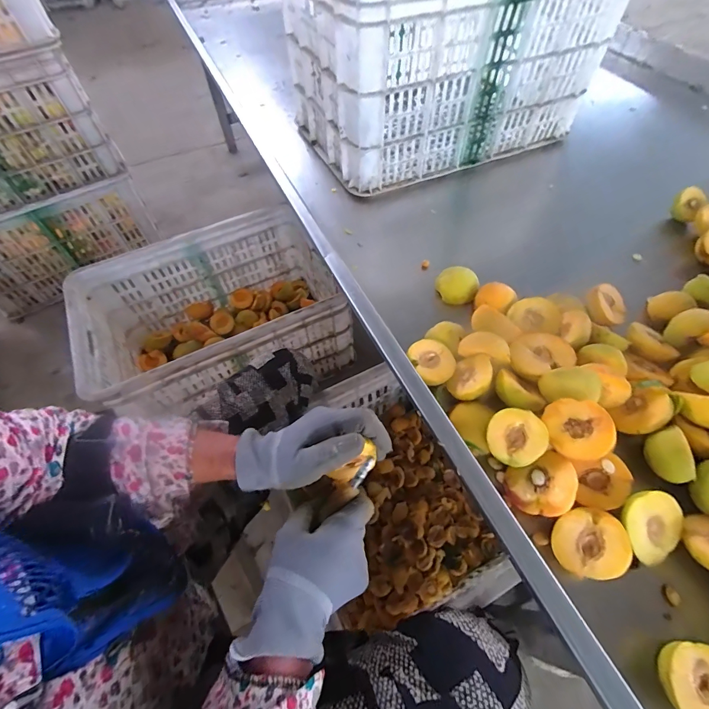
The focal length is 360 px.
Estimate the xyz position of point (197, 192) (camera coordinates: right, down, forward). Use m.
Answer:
(-0.594, -0.612, 1.401)

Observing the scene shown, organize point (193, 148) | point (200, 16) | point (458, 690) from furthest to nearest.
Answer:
point (193, 148), point (200, 16), point (458, 690)

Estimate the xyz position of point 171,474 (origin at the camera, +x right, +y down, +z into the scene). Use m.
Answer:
(-0.163, 0.108, 0.319)

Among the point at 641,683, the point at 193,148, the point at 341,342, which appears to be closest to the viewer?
the point at 641,683

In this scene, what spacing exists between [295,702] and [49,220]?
47.66 inches

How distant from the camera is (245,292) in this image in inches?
39.41

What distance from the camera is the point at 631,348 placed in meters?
0.445

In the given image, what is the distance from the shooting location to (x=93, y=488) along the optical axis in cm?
31.5

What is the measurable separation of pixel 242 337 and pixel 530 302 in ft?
1.564

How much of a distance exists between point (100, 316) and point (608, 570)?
1030 mm

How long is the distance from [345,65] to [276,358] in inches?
16.81

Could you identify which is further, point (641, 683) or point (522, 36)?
point (522, 36)

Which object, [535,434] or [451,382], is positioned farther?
[451,382]

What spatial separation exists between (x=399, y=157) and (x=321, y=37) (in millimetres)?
206

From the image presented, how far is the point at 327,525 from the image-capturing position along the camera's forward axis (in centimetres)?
29.3

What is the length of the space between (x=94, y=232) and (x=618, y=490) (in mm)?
1310

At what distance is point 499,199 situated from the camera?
731 millimetres

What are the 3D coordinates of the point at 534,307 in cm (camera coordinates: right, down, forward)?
(23.7, -6.0, 47.2)

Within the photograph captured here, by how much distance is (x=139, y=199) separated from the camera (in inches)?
41.84

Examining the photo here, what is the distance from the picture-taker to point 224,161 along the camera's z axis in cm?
145.8

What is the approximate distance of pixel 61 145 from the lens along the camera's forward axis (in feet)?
2.895

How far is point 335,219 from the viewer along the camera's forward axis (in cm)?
70.1

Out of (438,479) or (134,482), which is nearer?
(134,482)
